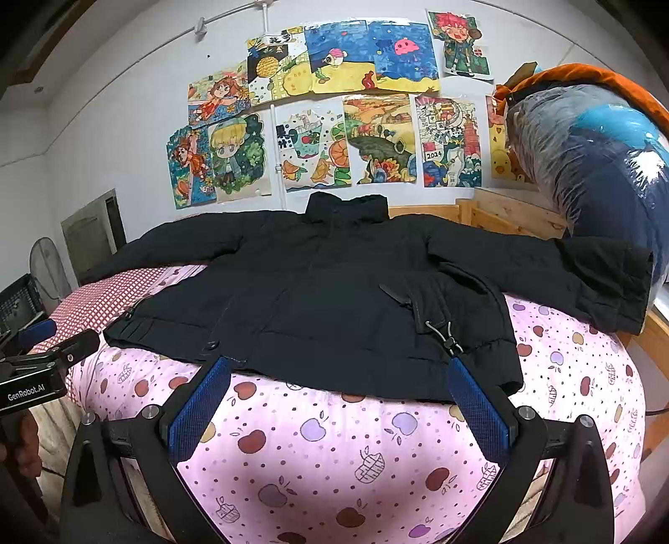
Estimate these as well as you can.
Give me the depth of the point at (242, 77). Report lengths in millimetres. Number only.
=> 741
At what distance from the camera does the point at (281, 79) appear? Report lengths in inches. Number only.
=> 29.1
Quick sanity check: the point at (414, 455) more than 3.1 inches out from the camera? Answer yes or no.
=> Yes
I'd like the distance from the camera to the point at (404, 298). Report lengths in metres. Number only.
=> 0.273
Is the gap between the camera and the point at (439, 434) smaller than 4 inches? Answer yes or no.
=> No
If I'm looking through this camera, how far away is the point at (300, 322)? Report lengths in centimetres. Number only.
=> 23.4
